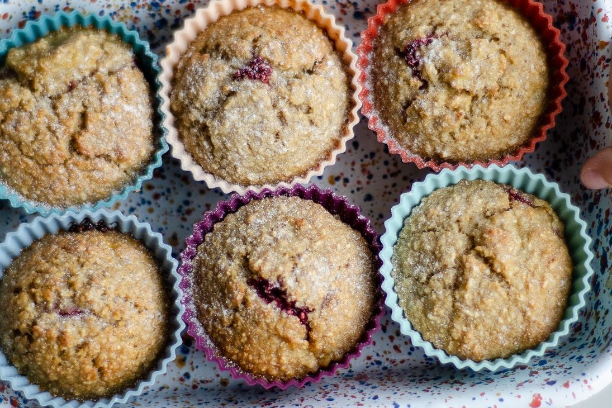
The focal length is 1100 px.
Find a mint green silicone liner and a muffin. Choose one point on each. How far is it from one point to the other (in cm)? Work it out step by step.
Mint green silicone liner: pixel (527, 186), depth: about 37.0 cm
Muffin: pixel (284, 287), depth: about 35.2 cm
Gap in the image plane: about 8.8 cm
Depth gap = 37.0 - 35.2 = 1.8 cm
Total distance = sqrt(gap in the image plane^2 + depth gap^2) = sqrt(8.8^2 + 1.8^2) = 9.0 cm
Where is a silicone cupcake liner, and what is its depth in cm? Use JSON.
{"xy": [13, 251], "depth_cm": 37.6}
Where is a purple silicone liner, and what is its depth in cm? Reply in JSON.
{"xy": [235, 204], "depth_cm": 38.0}
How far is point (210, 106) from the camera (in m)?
0.364
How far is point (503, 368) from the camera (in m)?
0.347
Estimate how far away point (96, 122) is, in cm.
36.2
